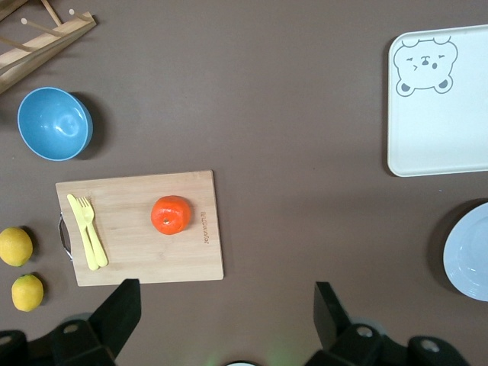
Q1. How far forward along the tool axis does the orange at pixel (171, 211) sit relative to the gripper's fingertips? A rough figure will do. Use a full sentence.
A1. Measured along the approach axis, the fingertips are short of the orange at pixel (171, 211) by 39 centimetres.

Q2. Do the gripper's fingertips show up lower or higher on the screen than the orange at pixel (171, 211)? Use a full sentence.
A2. The gripper's fingertips are lower in the picture.

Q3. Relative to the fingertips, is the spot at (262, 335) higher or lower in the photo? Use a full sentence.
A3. The spot at (262, 335) is lower in the photo.

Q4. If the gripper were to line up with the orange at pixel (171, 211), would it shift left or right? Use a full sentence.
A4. To reach the orange at pixel (171, 211), the hand has to go left.

